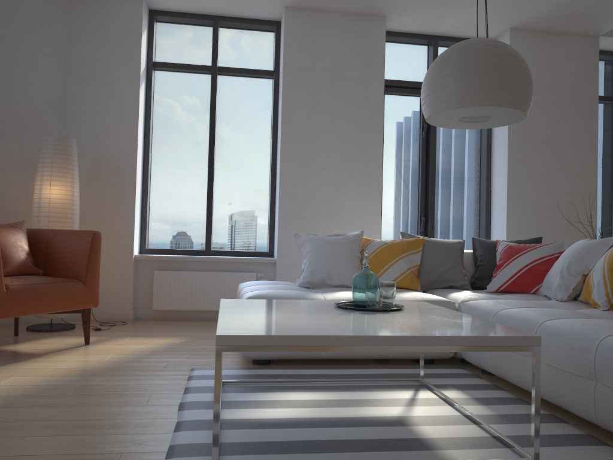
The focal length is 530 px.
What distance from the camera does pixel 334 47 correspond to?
5.12 metres

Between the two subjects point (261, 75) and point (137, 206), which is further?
point (261, 75)

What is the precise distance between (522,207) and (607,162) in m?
1.50

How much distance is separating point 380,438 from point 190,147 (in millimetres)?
3989

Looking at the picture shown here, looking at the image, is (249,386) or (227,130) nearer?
(249,386)

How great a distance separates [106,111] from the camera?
189 inches

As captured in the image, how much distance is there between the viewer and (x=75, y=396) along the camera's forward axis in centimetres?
247

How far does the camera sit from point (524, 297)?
3505mm

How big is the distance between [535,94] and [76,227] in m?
4.55

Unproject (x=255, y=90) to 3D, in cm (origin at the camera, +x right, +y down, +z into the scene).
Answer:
(-53, -144, 546)

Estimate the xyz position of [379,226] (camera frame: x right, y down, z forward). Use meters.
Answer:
(0.71, -0.04, 5.14)

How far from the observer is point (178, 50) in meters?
5.36

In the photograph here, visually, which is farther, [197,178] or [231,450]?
[197,178]

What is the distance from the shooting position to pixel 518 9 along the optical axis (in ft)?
16.4

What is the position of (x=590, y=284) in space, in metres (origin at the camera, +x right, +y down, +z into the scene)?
(1.62, 0.31, 3.02)

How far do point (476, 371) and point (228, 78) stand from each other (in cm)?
373

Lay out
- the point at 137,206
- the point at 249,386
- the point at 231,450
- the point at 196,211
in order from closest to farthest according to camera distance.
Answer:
the point at 231,450, the point at 249,386, the point at 137,206, the point at 196,211

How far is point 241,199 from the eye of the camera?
17.8 feet

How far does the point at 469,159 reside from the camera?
19.0ft

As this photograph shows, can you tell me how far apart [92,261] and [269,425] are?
2121 millimetres

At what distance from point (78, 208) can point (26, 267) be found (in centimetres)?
95

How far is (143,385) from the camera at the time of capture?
8.81ft

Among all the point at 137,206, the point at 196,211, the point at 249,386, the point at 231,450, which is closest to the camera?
the point at 231,450
